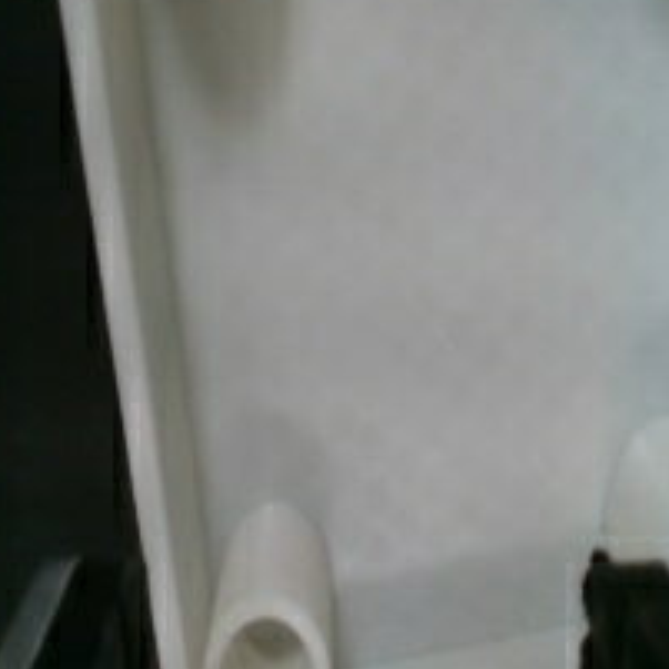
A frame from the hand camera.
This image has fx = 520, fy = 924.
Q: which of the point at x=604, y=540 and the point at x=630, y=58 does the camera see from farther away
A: point at x=604, y=540
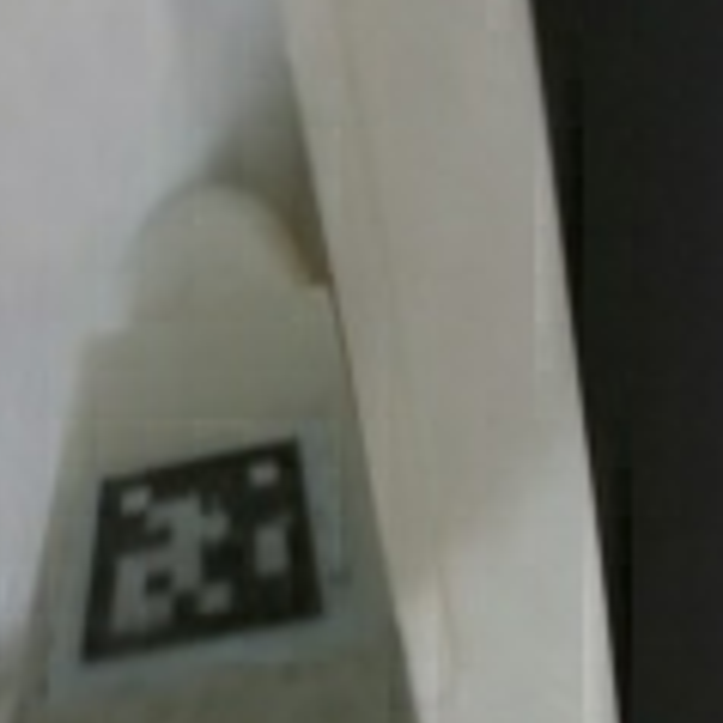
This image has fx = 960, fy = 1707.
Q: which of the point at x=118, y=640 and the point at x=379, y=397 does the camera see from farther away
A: point at x=379, y=397
